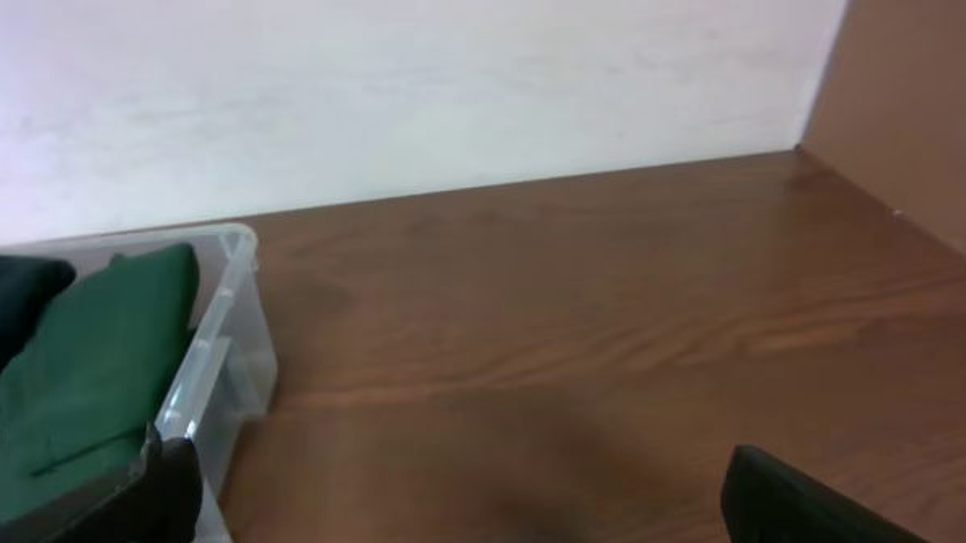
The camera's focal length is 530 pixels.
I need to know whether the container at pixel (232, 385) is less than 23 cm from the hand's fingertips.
No.
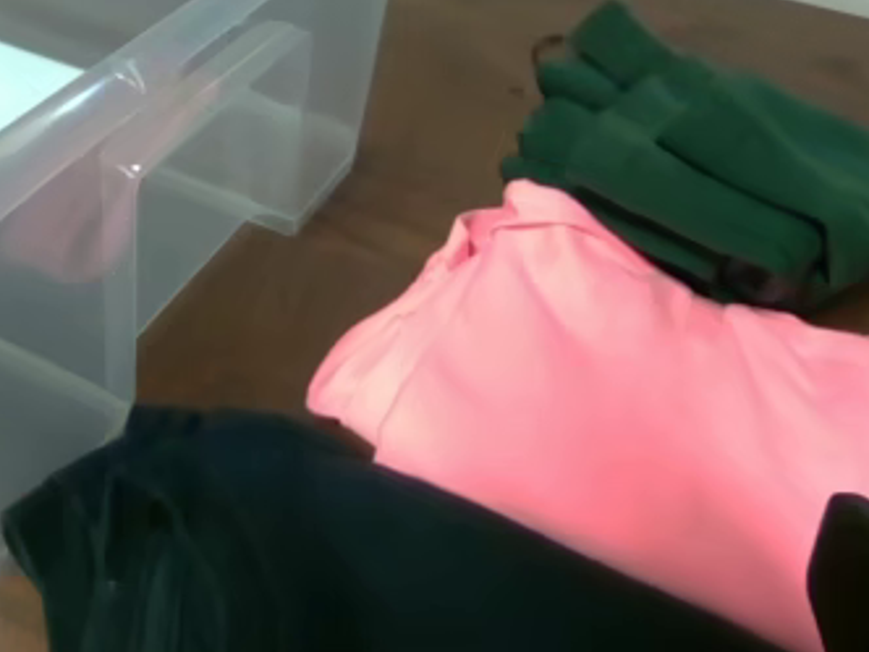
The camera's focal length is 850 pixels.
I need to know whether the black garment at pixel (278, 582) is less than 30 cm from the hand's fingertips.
Yes.
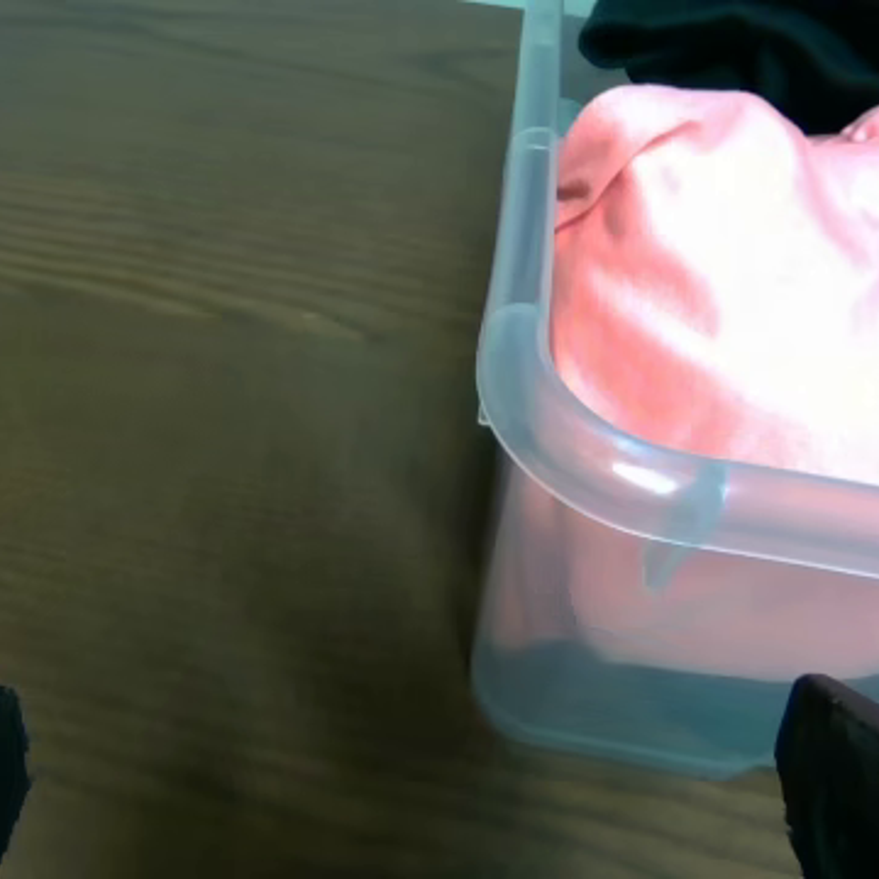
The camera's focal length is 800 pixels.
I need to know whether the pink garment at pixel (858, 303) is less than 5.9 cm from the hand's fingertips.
No.
